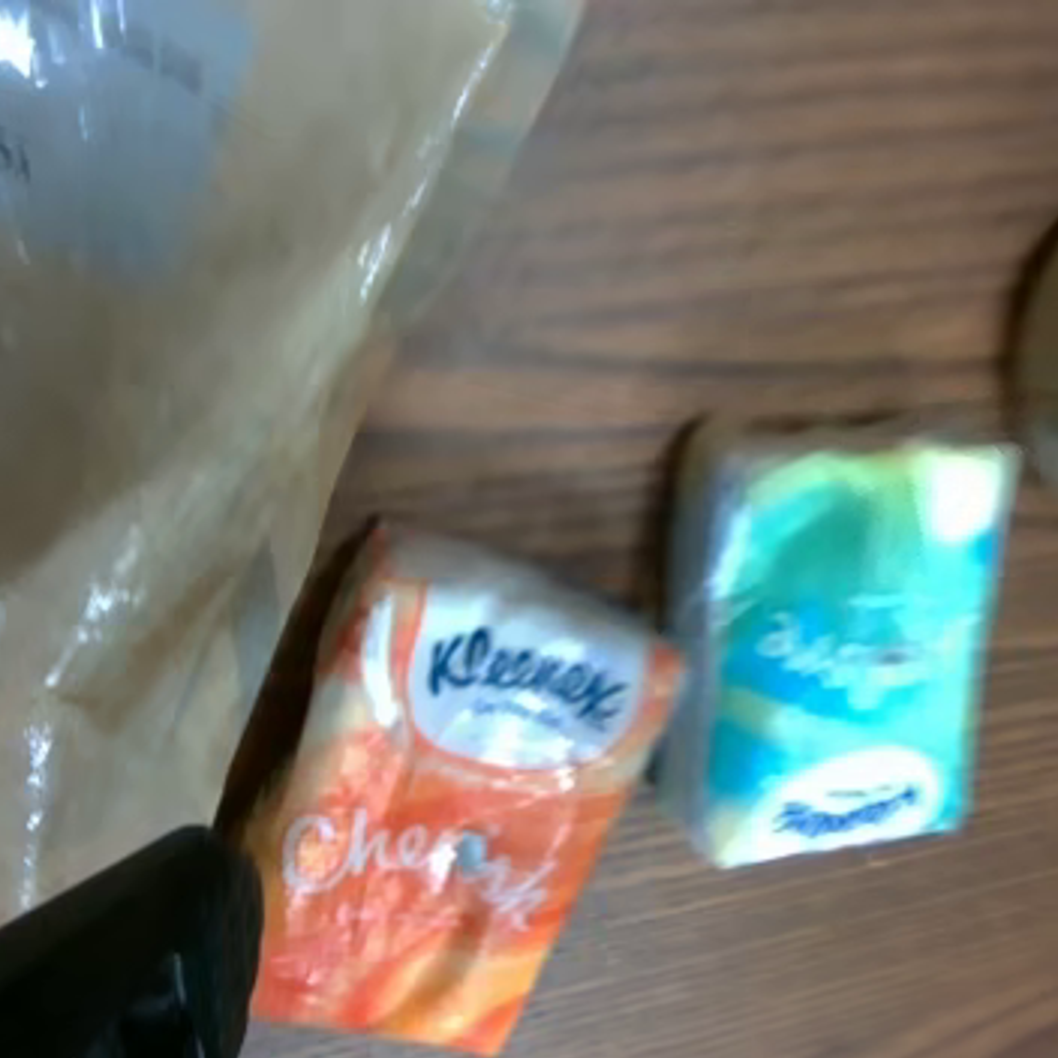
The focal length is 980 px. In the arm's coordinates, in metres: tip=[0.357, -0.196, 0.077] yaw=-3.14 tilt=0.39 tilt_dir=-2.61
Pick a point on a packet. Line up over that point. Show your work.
Packet: pixel (497, 689)
Spot straight below the gripper: (535, 691)
Error right in the picture ~ -0.006 m
Error up in the picture ~ 0.001 m
Picture right, in the arm's axes = (cos(yaw), sin(yaw)) = (cos(-3.14), sin(-3.14)) = (-1.000, -0.002)
Picture up, in the arm's axes = (-sin(yaw), cos(yaw)) = (0.002, -1.000)
Move = error right * picture right + error up * picture up = -0.006 * (-1.000, -0.002) + 0.001 * (0.002, -1.000) = (0.006, -0.001) m
Target = tip + move = (0.357, -0.196) + (0.006, -0.001) = (0.363, -0.197) m
Length of the move = sqrt(0.006**2 + (-0.001)**2) = 0.006 m
Already lined up (within 0.02 m)? 0.006 < 0.02, so yes
